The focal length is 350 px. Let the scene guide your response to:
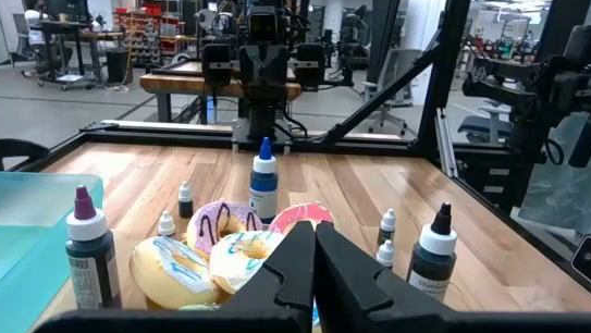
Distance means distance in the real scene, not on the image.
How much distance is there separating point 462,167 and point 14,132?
376.5 centimetres

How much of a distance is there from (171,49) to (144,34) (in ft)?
1.271

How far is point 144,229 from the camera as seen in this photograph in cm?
48.6

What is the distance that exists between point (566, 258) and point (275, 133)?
2.046 feet

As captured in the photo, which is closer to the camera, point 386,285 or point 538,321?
point 538,321

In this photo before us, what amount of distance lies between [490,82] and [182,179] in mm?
1130

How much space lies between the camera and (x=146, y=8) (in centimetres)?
461.7

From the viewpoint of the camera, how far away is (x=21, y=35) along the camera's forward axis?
4865mm

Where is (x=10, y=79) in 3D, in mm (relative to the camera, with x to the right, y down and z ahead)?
(-4220, -1281, 5087)

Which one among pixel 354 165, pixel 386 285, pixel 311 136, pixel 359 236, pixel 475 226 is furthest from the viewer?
pixel 311 136

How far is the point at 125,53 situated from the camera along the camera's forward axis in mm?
4752

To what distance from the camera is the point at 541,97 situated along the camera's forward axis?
3.222ft

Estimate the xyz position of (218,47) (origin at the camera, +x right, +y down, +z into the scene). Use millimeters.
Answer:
(-126, -194, 576)

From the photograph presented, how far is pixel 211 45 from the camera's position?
572mm

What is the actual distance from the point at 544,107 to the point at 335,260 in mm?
1147

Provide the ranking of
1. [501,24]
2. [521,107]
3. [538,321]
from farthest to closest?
1. [501,24]
2. [521,107]
3. [538,321]

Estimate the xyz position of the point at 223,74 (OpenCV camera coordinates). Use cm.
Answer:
(-12.5, -15.9, 61.1)

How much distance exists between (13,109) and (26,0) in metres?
1.729

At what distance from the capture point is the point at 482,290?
432 mm

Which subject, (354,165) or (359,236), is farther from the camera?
(354,165)

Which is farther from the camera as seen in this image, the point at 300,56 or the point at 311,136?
the point at 311,136

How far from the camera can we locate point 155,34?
4.677 metres

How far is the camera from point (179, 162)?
725 mm
